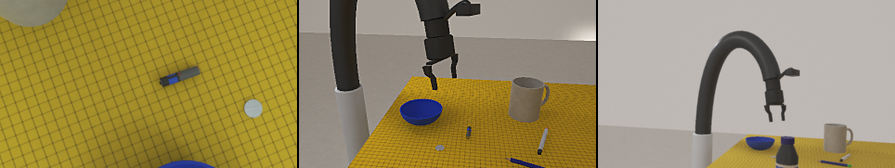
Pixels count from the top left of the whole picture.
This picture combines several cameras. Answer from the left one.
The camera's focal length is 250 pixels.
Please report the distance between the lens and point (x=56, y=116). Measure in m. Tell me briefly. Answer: Maybe 0.280 m.
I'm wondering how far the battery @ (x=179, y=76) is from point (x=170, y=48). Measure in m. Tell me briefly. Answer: Best guess: 0.035 m.
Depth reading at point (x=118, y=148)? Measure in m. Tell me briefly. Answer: About 0.278 m from the camera.
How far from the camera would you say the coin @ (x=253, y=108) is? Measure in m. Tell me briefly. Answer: It's about 0.279 m away.
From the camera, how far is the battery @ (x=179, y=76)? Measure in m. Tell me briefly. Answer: The depth is 0.273 m.
